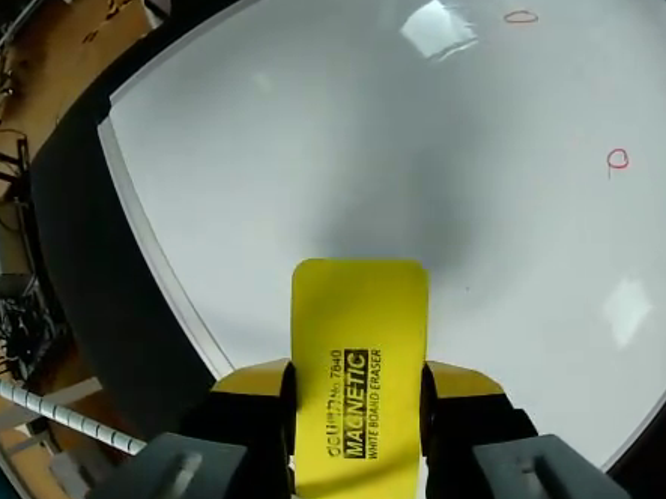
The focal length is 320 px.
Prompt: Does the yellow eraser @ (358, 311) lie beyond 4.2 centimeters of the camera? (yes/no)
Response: yes

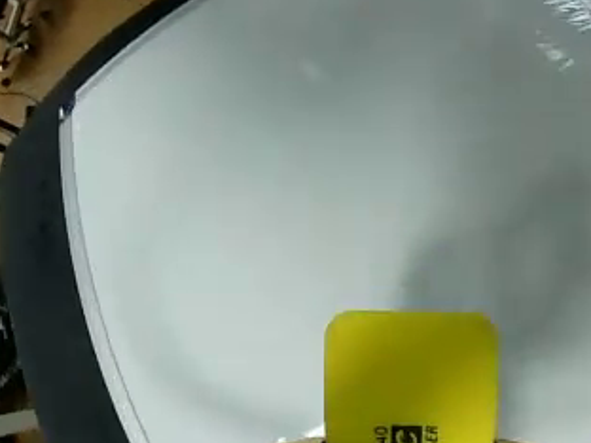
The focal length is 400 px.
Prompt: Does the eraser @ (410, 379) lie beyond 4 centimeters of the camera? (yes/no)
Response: yes

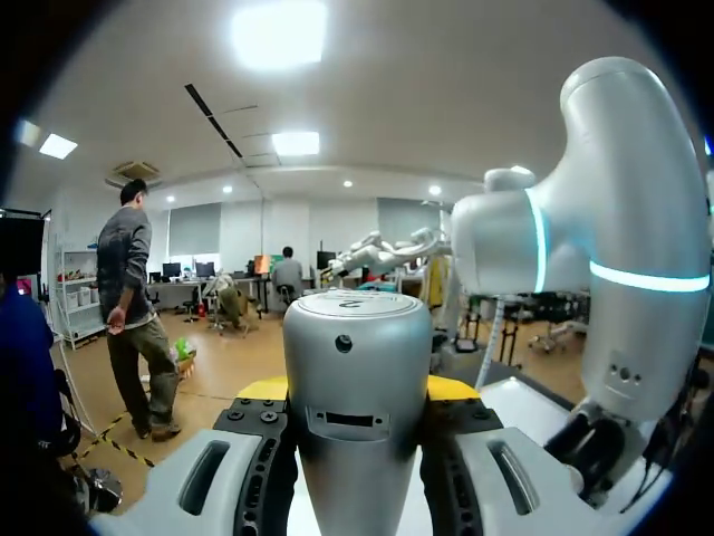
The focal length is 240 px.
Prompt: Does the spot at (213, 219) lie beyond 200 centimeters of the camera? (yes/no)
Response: yes

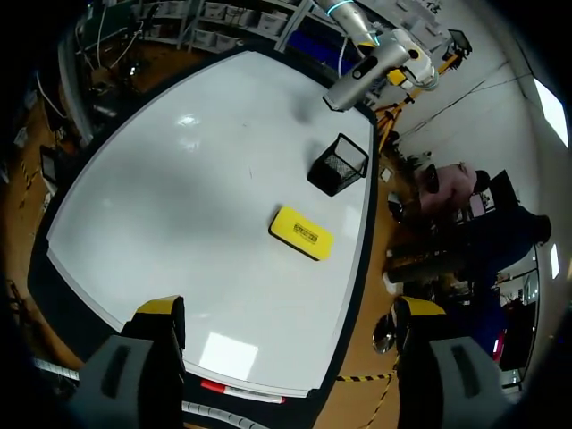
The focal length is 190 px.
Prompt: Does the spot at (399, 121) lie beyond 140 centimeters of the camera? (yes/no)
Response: yes

